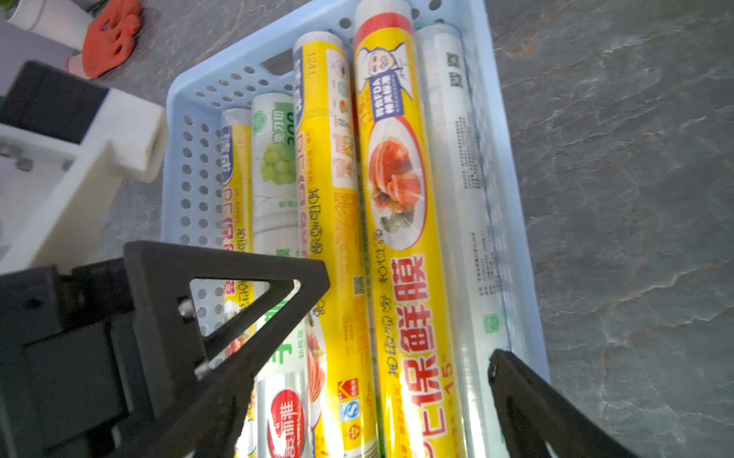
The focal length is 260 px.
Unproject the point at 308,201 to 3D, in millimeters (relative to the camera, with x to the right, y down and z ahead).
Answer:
(-36, -13, 159)

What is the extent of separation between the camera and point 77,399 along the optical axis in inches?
2.58

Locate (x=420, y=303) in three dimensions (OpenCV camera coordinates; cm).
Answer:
(2.7, 3.6, 12.8)

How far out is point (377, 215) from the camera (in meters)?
0.14

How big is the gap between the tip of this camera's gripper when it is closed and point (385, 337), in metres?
0.04

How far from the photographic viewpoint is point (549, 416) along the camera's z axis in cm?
6.3

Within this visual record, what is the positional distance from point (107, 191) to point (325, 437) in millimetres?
145

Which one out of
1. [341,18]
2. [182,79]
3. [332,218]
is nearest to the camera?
[332,218]

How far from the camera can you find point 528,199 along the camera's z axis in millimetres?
184

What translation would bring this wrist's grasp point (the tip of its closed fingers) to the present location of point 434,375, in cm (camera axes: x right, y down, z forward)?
(3.2, 1.7, 2.8)

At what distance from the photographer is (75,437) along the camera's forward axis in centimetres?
6.5

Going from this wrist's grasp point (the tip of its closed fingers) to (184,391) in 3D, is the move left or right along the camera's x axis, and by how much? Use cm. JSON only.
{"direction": "left", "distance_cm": 5.2}

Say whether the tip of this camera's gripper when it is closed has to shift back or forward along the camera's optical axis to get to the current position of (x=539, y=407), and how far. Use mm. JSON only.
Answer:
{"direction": "back", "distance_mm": 28}

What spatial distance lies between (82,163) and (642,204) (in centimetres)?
27.8

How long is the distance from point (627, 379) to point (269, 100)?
317 mm

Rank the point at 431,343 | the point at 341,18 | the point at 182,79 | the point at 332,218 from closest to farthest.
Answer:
the point at 431,343 → the point at 332,218 → the point at 341,18 → the point at 182,79

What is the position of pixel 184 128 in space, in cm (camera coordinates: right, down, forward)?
(-16.5, -8.2, 23.3)

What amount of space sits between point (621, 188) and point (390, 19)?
176 millimetres

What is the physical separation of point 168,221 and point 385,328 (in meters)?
0.20

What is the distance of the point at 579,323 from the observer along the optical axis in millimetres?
166

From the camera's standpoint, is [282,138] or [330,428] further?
[282,138]

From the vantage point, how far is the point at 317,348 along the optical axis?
14.4 centimetres

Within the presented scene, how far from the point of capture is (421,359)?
0.12m

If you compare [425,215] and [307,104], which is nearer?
[425,215]

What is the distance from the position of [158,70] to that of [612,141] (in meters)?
0.56

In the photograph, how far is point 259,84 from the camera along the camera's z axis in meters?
0.23

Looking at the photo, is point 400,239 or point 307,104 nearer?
point 400,239
